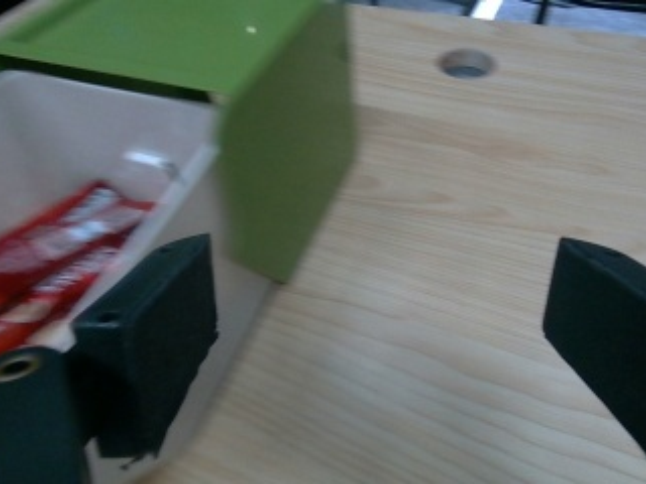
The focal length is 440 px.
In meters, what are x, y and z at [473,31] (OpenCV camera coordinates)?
(0.146, -0.204, 0.418)

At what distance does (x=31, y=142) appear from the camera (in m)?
0.23

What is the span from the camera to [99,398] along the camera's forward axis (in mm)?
67

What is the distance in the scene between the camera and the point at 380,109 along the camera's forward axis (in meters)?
0.36

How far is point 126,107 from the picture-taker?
0.654 feet

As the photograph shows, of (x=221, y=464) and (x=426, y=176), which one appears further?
(x=426, y=176)

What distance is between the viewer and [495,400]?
20.8 centimetres

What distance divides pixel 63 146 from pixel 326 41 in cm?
15.1

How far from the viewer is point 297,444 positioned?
0.673ft

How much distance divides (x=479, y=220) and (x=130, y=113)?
8.10 inches

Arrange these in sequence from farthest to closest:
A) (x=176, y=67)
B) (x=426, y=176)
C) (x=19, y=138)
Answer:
(x=426, y=176), (x=19, y=138), (x=176, y=67)

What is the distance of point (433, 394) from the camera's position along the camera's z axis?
21.3 cm

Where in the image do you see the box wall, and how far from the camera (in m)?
[212,202], 0.171 m

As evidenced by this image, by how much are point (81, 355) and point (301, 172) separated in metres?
0.18

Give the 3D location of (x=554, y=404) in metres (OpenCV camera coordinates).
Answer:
(0.110, 0.077, 0.203)

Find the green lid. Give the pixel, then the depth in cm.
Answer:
(283, 152), 20.8 cm

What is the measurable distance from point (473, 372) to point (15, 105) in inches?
10.25

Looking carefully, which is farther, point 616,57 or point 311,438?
point 616,57

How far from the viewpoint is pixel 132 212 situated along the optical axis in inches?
9.42
